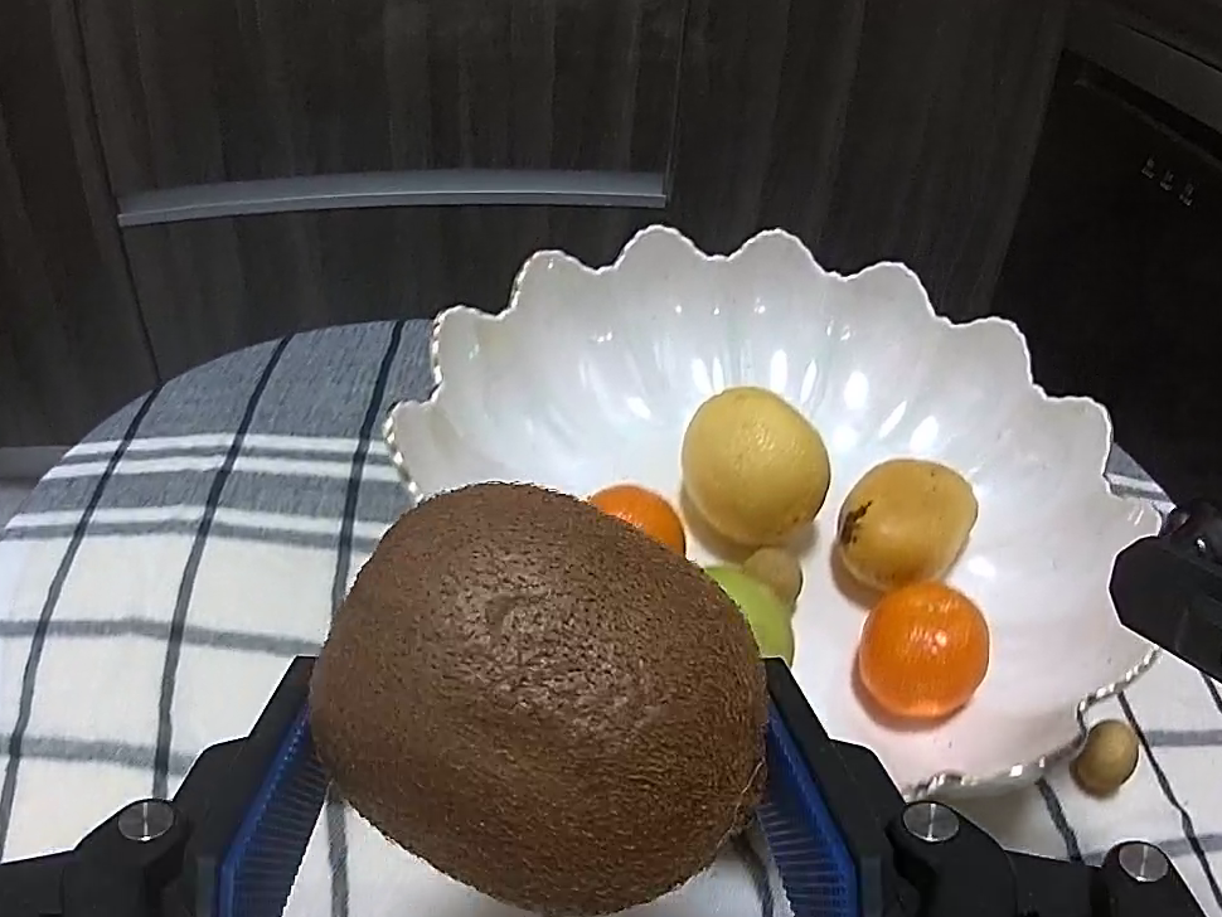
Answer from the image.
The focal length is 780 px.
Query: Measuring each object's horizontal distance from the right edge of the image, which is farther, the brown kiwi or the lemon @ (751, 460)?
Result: the brown kiwi
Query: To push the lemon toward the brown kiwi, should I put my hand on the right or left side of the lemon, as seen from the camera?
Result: right
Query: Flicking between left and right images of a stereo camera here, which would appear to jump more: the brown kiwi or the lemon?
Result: the brown kiwi
